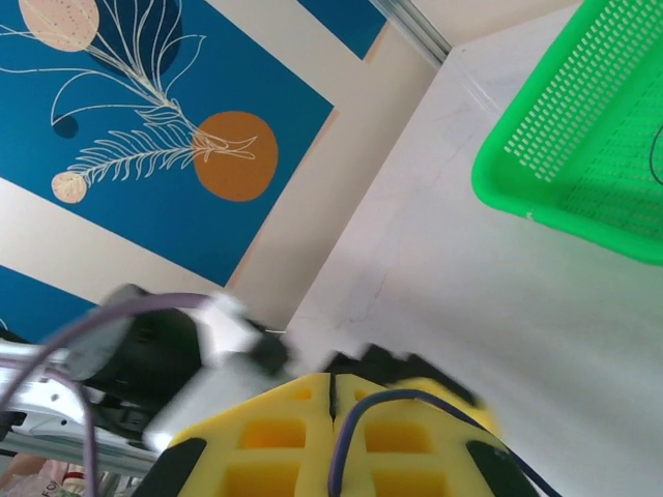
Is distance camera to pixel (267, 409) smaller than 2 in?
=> no
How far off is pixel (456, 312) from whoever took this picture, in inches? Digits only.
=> 18.8
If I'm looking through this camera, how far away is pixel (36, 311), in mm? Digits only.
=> 654
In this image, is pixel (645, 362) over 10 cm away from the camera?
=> yes
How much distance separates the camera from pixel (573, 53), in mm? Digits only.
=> 411
